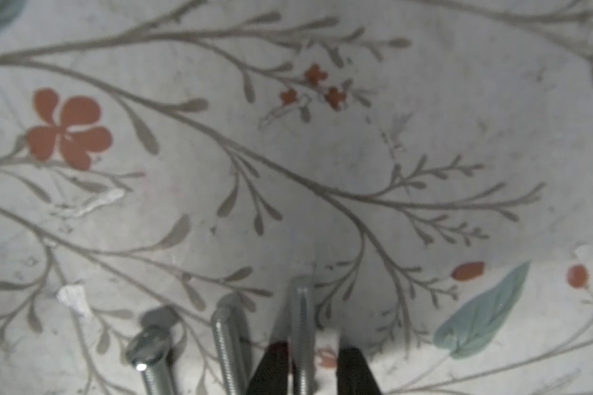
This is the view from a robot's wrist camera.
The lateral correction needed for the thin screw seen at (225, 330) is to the left.
